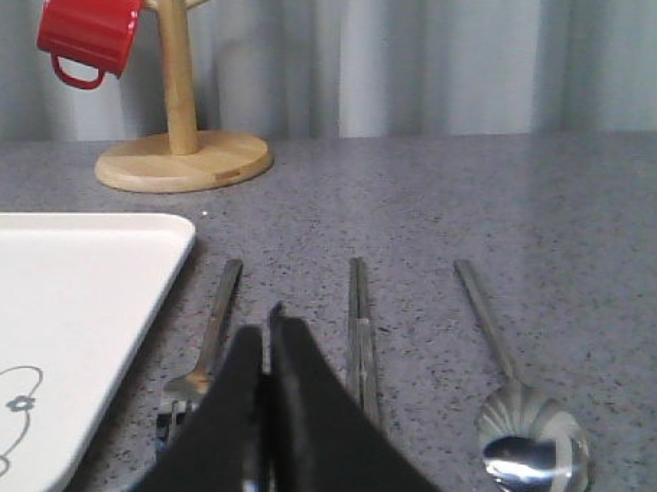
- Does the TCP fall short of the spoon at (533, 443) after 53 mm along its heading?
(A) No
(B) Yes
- (B)
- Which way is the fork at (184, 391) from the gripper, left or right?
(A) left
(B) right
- (A)
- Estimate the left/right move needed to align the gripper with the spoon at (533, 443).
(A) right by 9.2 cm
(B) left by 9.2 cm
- (A)
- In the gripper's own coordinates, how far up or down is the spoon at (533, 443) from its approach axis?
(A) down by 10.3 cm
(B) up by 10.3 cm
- (A)
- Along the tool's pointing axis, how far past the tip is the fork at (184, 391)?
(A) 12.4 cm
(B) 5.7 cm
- (A)
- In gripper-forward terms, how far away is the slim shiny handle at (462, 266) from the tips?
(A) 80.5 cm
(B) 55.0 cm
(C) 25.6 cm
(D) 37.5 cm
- (C)
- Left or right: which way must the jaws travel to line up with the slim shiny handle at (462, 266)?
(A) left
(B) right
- (B)
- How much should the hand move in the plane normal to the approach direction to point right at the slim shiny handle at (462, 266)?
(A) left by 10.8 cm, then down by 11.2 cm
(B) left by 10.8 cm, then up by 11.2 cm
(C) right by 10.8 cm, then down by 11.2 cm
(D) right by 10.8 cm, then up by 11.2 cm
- (C)
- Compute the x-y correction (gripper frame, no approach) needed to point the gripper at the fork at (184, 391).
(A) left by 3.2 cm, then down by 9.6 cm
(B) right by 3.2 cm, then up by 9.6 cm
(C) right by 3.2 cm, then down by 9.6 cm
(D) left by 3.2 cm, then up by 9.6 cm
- (A)
